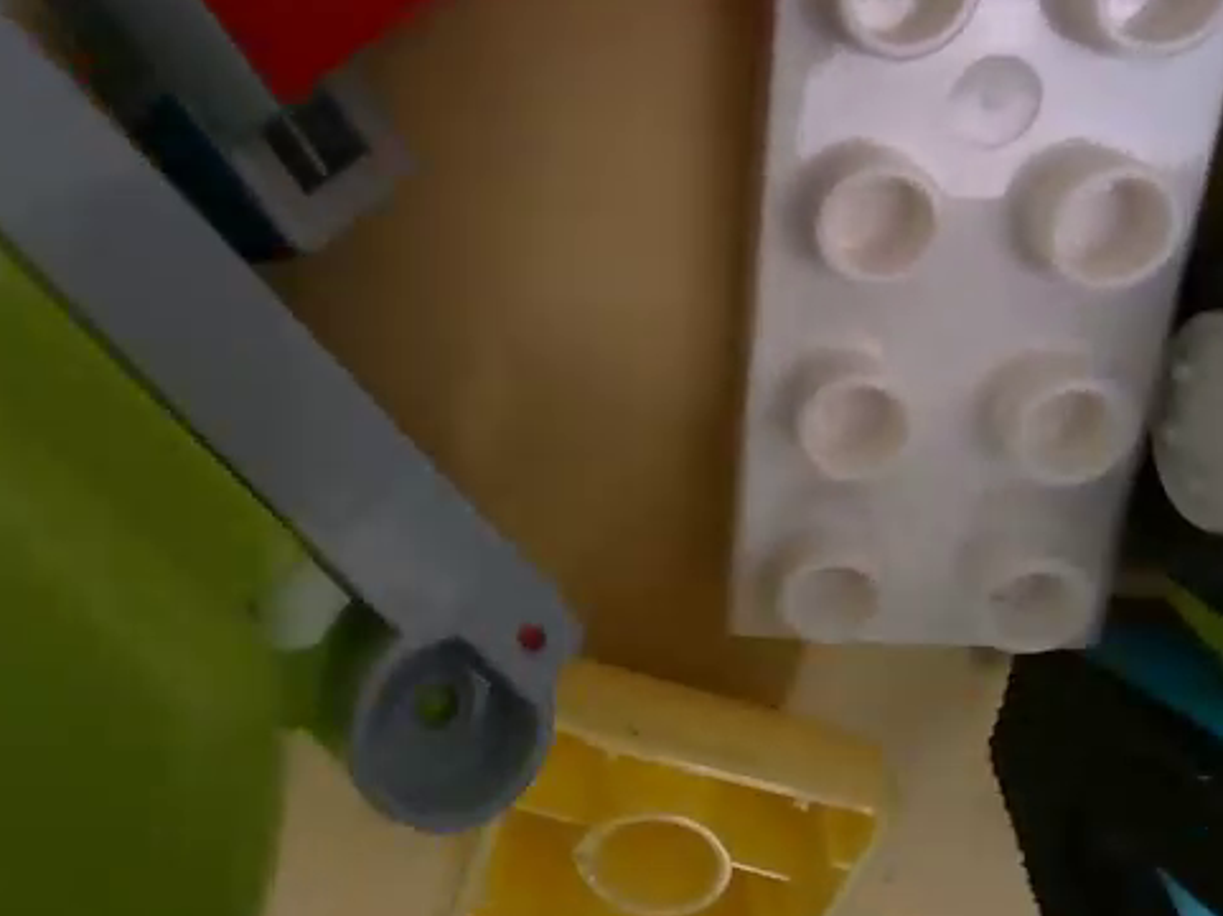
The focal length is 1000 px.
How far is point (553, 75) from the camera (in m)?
0.08
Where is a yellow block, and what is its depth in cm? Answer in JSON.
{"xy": [680, 810], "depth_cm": 8.9}
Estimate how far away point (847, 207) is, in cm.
7.6
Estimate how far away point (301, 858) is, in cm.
12.4
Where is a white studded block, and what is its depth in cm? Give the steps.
Location: (975, 212)
Opposite edges: (765, 162), (1204, 195)
Apparent size = √((1204 − 765)² + (195 − 162)²) = 440 px
True size ≈ 3.3 cm
Distance = focal length × true size / apparent size = 1000 × 3.3 / 440 = 7.5 cm
